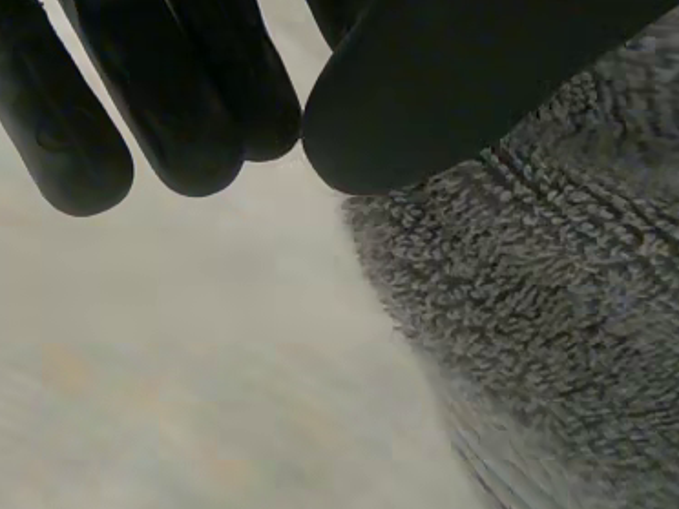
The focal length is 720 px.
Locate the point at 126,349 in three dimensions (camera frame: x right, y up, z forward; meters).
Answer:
(-0.169, -0.075, 0.563)

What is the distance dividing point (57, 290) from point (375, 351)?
260 mm

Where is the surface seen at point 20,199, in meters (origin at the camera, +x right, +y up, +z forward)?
(-0.268, 0.046, 0.581)

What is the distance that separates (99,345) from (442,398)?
0.887 feet

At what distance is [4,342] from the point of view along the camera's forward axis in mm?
561

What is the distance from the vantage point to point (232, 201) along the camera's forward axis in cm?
58.8

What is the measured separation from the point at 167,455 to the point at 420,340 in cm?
21.3

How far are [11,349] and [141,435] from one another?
5.00 inches

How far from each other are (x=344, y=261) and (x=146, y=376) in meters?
0.18

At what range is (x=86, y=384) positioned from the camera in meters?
0.56

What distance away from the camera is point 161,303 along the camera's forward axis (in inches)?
22.47

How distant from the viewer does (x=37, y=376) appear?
55.8 cm

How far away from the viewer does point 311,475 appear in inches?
21.53

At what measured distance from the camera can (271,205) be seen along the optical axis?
589 mm

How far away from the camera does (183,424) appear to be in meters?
0.55

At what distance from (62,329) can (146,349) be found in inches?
2.80

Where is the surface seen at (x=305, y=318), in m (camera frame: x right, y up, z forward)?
(-0.027, -0.050, 0.571)

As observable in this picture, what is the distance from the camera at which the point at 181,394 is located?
0.56 meters
